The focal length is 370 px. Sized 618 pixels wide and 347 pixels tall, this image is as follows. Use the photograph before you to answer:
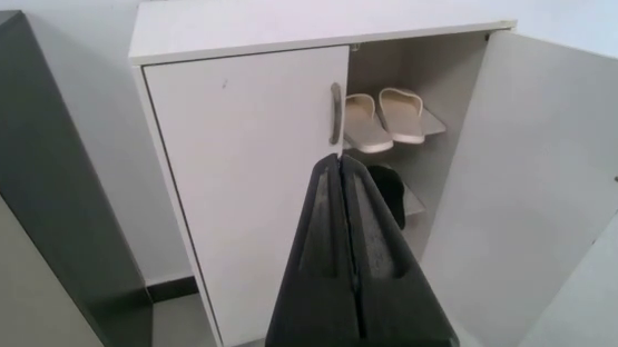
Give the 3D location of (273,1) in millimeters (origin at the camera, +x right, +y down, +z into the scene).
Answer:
(-56, -266, 577)

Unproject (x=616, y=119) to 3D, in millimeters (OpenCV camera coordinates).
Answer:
(352, -62, 424)

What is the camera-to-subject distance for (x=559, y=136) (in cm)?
48.1

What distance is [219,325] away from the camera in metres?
0.70

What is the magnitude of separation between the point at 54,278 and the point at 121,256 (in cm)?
27.7

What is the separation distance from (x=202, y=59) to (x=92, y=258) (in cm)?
44.2

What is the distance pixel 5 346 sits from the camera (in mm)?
574

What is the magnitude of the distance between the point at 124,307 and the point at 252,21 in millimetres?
622

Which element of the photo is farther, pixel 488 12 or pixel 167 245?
pixel 167 245

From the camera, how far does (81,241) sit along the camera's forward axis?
59.8 cm

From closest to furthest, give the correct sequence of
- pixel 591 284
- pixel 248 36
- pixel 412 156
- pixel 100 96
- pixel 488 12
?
1. pixel 248 36
2. pixel 488 12
3. pixel 100 96
4. pixel 412 156
5. pixel 591 284

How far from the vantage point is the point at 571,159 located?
47.9 centimetres

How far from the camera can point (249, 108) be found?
1.463ft

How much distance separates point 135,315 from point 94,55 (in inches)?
21.47

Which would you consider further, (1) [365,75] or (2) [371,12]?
(1) [365,75]

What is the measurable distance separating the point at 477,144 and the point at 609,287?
0.87 meters

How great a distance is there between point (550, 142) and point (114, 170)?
74.9cm

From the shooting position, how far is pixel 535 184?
53.2 cm

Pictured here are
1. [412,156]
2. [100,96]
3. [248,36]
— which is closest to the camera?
[248,36]

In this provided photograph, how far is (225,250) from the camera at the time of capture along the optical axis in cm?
58.1

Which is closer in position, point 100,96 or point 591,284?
point 100,96

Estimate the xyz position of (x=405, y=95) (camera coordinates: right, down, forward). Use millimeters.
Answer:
(173, -141, 668)

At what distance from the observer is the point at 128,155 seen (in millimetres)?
719
